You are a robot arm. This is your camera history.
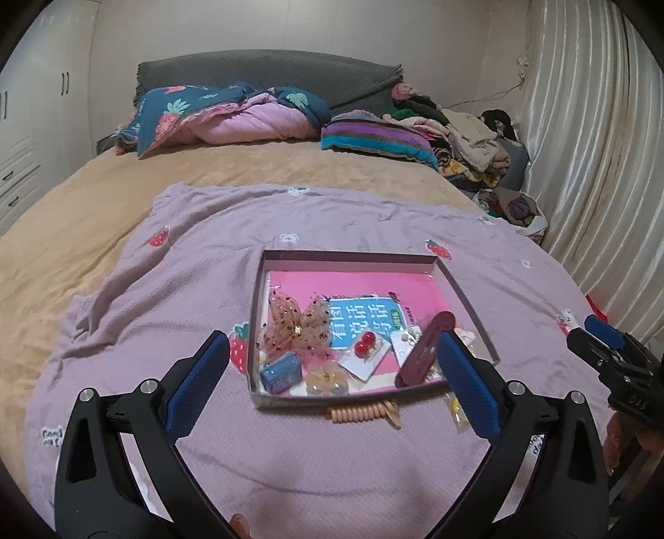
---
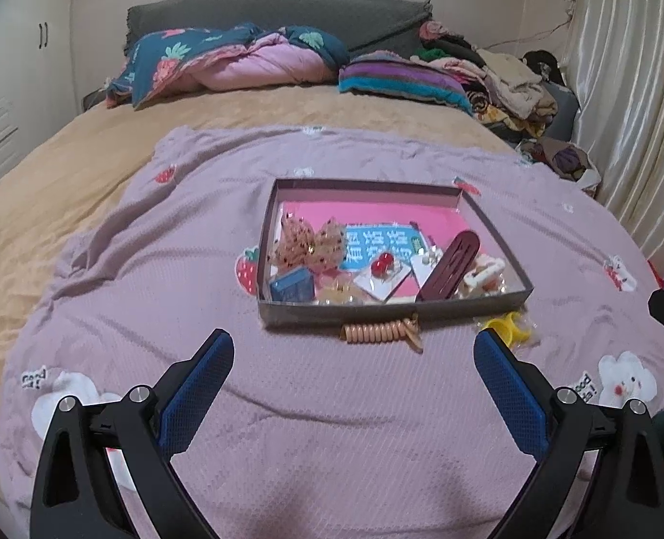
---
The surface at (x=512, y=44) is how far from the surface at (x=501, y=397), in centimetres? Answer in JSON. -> {"answer_cm": 270.3}
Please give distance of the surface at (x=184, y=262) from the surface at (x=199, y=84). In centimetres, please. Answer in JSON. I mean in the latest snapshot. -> {"answer_cm": 108.5}
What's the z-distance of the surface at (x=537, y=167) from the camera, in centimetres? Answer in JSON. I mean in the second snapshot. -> {"answer_cm": 66.9}
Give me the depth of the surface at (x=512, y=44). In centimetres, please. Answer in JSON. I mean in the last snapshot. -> {"answer_cm": 152.0}
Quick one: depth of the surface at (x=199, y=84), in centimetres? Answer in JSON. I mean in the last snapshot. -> {"answer_cm": 98.0}
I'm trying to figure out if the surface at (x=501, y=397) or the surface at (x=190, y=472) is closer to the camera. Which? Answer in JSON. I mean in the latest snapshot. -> {"answer": "surface at (x=501, y=397)"}
